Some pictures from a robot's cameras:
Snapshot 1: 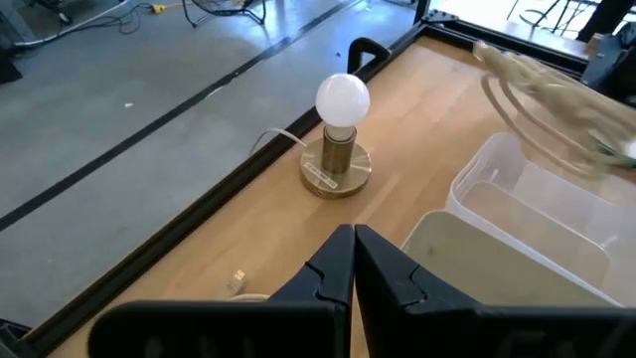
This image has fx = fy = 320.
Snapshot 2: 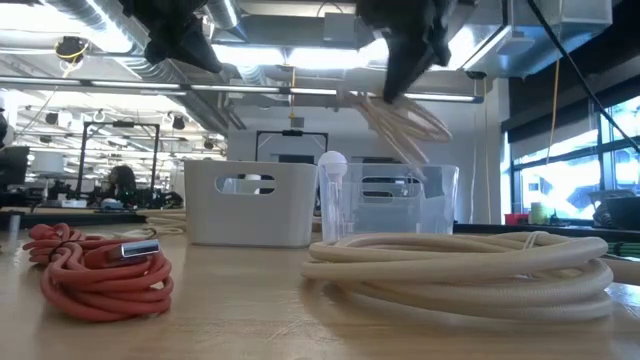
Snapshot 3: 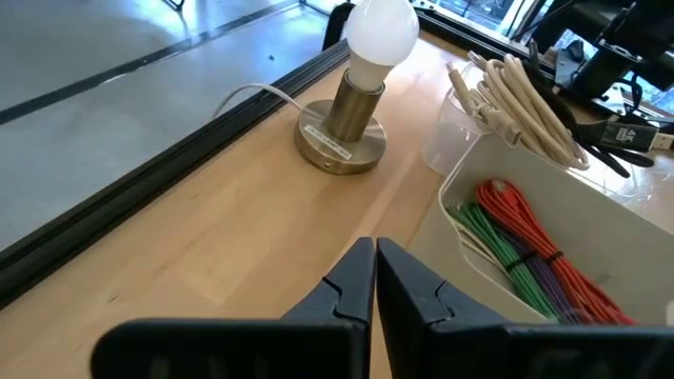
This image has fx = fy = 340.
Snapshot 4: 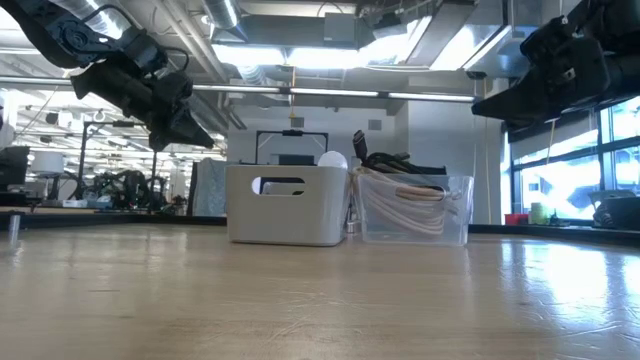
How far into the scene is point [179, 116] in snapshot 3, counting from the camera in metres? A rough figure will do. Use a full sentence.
Looking through the camera, point [179, 116] in snapshot 3 is about 1.6 m away.
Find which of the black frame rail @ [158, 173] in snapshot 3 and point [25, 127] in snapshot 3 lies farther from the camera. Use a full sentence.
Between point [25, 127] in snapshot 3 and the black frame rail @ [158, 173] in snapshot 3, the one that lies farther from the camera is point [25, 127] in snapshot 3.
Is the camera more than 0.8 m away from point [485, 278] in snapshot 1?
nope
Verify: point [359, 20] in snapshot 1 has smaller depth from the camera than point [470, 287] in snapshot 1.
nope
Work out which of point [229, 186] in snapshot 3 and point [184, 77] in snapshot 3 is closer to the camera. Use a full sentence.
For point [229, 186] in snapshot 3 versus point [184, 77] in snapshot 3, closer to the camera is point [229, 186] in snapshot 3.
